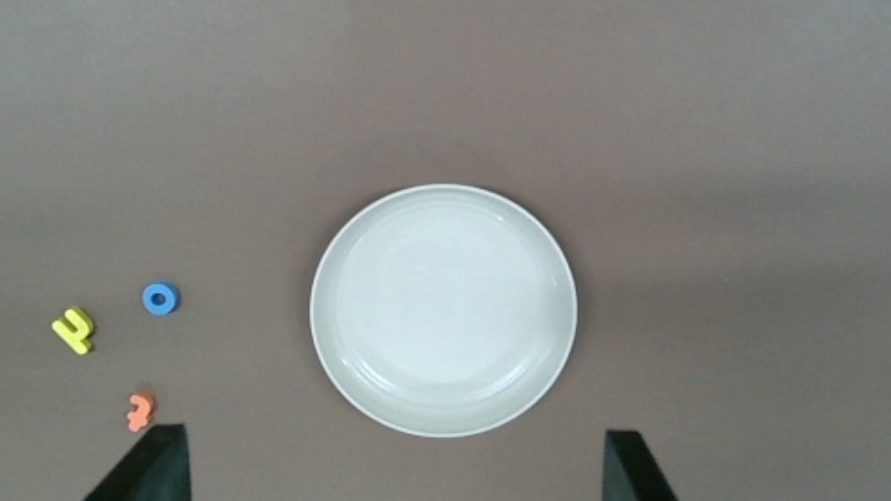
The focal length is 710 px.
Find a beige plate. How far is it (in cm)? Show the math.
Pixel: (445, 312)
Edges: (308, 311), (578, 311)
Size in the image = 578 - 308 = 270 px
Actual size ~ 20.1 cm
Depth = focal length * actual size / size in the image = 710 * 20.1 / 270 = 52.9 cm
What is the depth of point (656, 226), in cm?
53.6
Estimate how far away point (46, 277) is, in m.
0.545
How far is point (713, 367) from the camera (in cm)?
55.6
